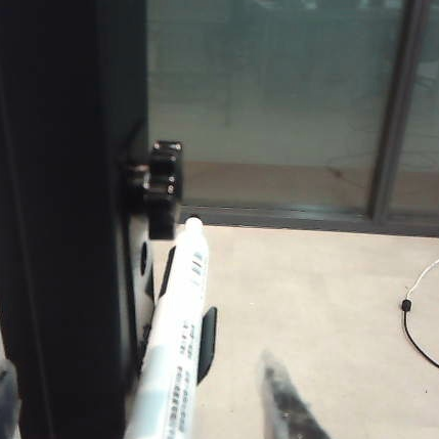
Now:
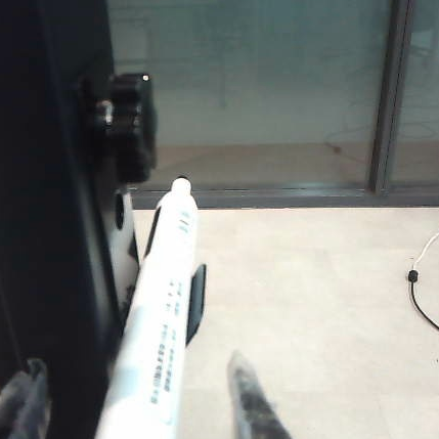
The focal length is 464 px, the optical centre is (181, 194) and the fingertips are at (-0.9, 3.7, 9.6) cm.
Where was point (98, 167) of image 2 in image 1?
[131, 219]
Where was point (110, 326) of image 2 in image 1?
[129, 365]
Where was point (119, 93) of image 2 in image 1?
[156, 163]
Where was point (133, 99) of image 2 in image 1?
[169, 170]
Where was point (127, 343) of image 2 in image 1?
[144, 383]
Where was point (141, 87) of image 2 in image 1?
[176, 158]
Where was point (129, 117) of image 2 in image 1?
[164, 185]
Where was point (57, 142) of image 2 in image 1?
[103, 206]
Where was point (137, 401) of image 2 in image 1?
out of view
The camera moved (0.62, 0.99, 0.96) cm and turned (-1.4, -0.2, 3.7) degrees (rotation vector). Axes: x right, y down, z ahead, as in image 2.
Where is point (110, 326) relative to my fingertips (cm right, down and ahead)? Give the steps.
Match in image 1: (129, 365)
Lens distortion: small
Without the rotation = (129, 365) rotated by (1.4, 0.2, -3.7) degrees = (142, 355)
Parallax in x = 142 - 110 = 32 px
Pixels from centre = 142 - 181 = -39 px
Depth = (focal length × move right - pixels from centre × move ahead) / parallax = (464 × 0.62 - (-39) × 0.96) / 32 = (287.68 - (-37.44)) / 32 = 325.12 / 32 = 10.2 cm
Right of the camera = (x - centre x) × depth / focal length = (110 - 181) × 10.2 / 464 = -1.6 cm
Down from the camera = (y - centre y) × depth / focal length = (326 - 194) × 10.2 / 464 = 2.9 cm
From the fingertips = (right, down, depth) - fingertips = (-1.6, 2.9, 10.2) - (-0.9, 3.7, 9.6) = (-0.7, -0.8, 0.6) cm
Would closing now pinch that exact spot? maybe
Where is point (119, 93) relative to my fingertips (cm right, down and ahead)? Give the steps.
Match in image 1: (156, 163)
Lens distortion: small
Without the rotation = (156, 163) rotated by (1.4, 0.2, -3.7) degrees = (155, 153)
Parallax in y = 153 - 93 = 60 px
Pixels from centre = 153 - 194 = -41 px
Depth = (focal length × move down - pixels from centre × move ahead) / parallax = (464 × 0.99 - (-41) × 0.96) / 60 = (459.36 - (-39.36)) / 60 = 498.72 / 60 = 8.3 cm
Right of the camera = (x - centre x) × depth / focal length = (119 - 181) × 8.3 / 464 = -1.1 cm
Down from the camera = (y - centre y) × depth / focal length = (93 - 194) × 8.3 / 464 = -1.8 cm
From the fingertips = (right, down, depth) - fingertips = (-1.1, -1.8, 8.3) - (-0.9, 3.7, 9.6) = (-0.2, -5.5, -1.3) cm
Would closing now pinch that exact spot? no
